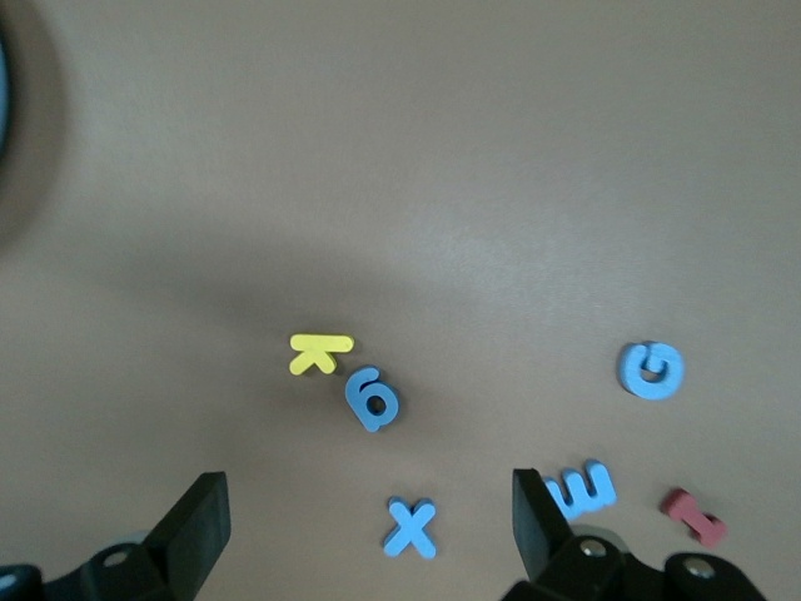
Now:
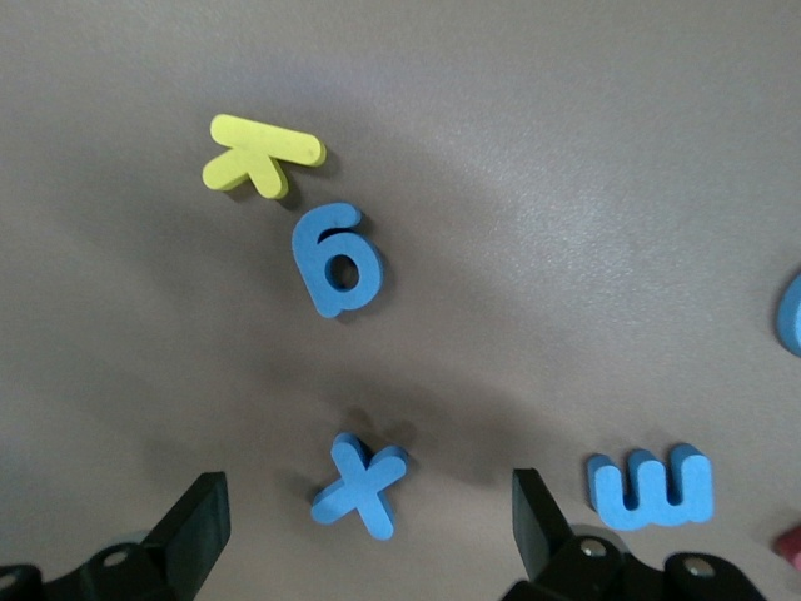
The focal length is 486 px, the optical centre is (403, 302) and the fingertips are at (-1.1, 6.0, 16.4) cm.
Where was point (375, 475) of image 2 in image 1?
[418, 519]
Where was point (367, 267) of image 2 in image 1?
[389, 399]
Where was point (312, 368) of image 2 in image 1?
[367, 462]
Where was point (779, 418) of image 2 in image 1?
[638, 431]
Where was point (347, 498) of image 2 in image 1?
[404, 537]
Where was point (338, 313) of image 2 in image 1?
[378, 428]
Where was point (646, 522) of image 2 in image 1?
[580, 511]
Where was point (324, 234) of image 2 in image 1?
[362, 386]
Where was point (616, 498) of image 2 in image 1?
[559, 500]
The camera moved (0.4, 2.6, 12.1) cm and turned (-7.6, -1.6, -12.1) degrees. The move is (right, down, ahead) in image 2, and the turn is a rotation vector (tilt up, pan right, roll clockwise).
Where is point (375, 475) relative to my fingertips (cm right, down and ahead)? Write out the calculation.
Match in image 1: (418, 519)
Lens distortion: small
Without the rotation = (418, 519) rotated by (7.6, 1.6, 12.1) degrees = (393, 446)
Parallax in y = 446 - 475 = -29 px
Pixels from centre = 446 - 302 = 144 px
Depth = (focal length * move down - pixels from centre * move ahead) / parallax = (486 * 2.6 - 144 * 12.1) / (-29) = (1263.6 - 1742.4) / (-29) = -478.8 / (-29) = 16.5 cm
Right of the camera = (x - centre x) * depth / focal length = (375 - 403) * 16.5 / 486 = -1.0 cm
Down from the camera = (y - centre y) * depth / focal length = (475 - 302) * 16.5 / 486 = 5.9 cm
Offset = (right, down, depth) - fingertips = (-1.0, 5.9, 16.5) - (-1.1, 6.0, 16.4) = (0.1, -0.1, 0.1) cm
Would the fingertips close on that exact spot? yes
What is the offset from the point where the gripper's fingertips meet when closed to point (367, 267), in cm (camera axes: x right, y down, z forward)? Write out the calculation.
Match in image 1: (389, 399)
Lens distortion: small
Without the rotation = (389, 399) rotated by (7.6, 1.6, 12.1) degrees = (390, 330)
Parallax in y = 330 - 267 = 63 px
Pixels from centre = 330 - 302 = 28 px
Depth = (focal length * move down - pixels from centre * move ahead) / parallax = (486 * 2.6 - 28 * 12.1) / 63 = (1263.6 - 338.8) / 63 = 924.8 / 63 = 14.7 cm
Right of the camera = (x - centre x) * depth / focal length = (367 - 403) * 14.7 / 486 = -1.1 cm
Down from the camera = (y - centre y) * depth / focal length = (267 - 302) * 14.7 / 486 = -1.1 cm
Offset = (right, down, depth) - fingertips = (-1.1, -1.1, 14.7) - (-1.1, 6.0, 16.4) = (0.0, -7.1, -1.7) cm
Would the fingertips close on that exact spot? no
